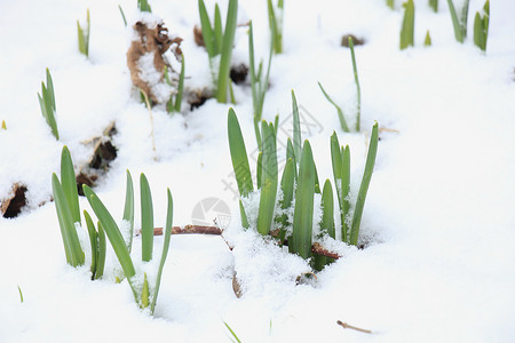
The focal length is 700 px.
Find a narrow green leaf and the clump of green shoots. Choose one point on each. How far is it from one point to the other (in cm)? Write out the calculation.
Narrow green leaf: at (164, 248), depth ≈ 49.1 cm
Clump of green shoots: at (299, 189), depth ≈ 51.4 cm
Difference across the image ≈ 10.5 cm
Depth difference = 51.4 - 49.1 = 2.3 cm
Total distance = sqrt(difference across the image^2 + depth difference^2) = sqrt(10.5^2 + 2.3^2) = 10.7 cm
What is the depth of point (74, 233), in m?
0.527
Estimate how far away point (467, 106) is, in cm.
69.8
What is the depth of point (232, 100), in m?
0.770
